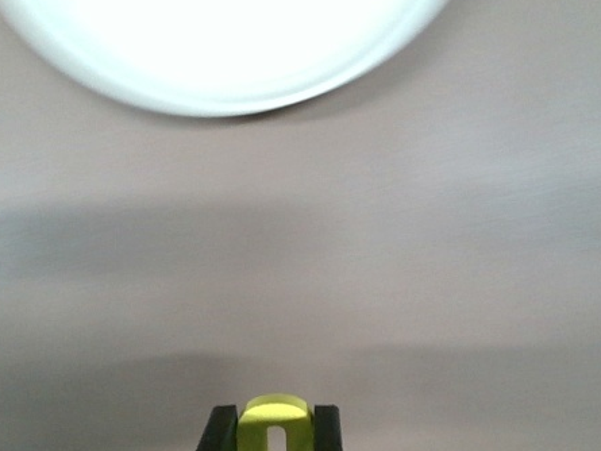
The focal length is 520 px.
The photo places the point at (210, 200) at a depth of 22.6 centimeters.
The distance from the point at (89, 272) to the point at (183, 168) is 6.1 centimeters.
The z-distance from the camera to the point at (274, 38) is 21.9 centimeters.
